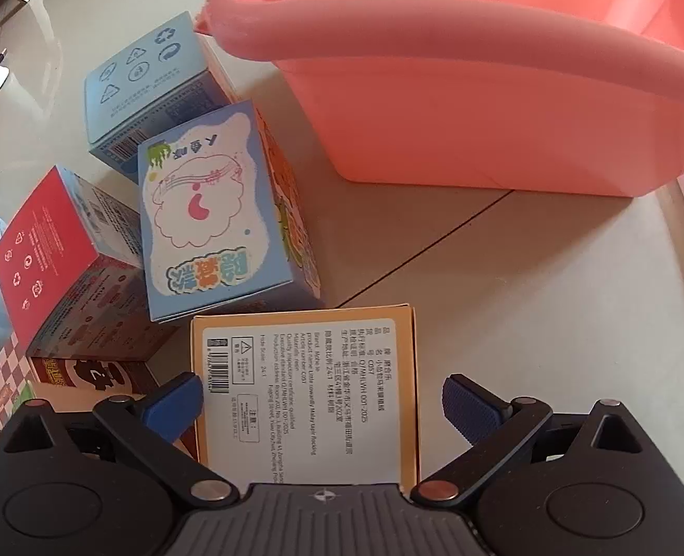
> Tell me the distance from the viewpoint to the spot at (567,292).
21.8 centimeters
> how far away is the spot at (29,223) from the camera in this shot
14.7 centimeters
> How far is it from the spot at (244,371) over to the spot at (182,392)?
3.6 centimeters
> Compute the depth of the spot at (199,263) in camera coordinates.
16.5 centimeters
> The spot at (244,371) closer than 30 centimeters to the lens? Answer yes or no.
yes
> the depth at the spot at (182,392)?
11.7 centimeters
